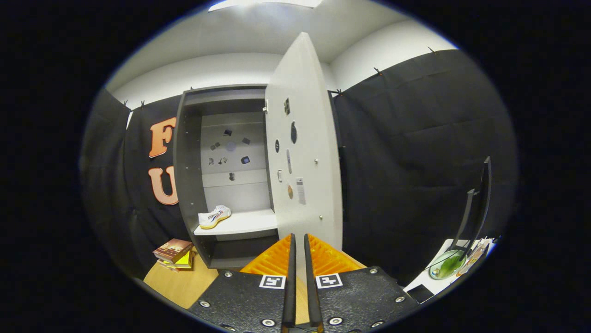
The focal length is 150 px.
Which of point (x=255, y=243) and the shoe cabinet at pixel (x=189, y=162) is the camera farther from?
Point (x=255, y=243)
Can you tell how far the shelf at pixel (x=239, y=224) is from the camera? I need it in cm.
About 51.4 cm
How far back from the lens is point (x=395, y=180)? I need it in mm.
About 839 mm
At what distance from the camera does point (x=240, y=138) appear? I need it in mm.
About 751 mm
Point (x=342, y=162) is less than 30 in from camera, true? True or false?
False
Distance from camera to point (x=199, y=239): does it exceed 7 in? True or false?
True
